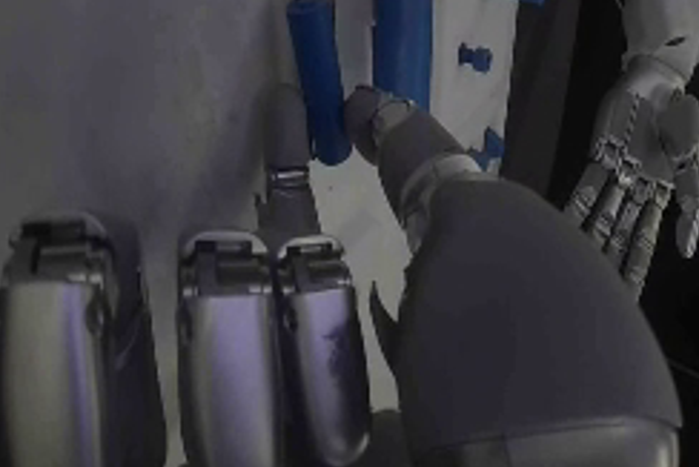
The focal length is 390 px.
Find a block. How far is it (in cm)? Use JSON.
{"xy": [402, 18], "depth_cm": 15.5}
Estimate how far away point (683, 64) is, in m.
0.301
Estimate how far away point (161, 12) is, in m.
0.103
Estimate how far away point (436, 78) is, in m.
0.236
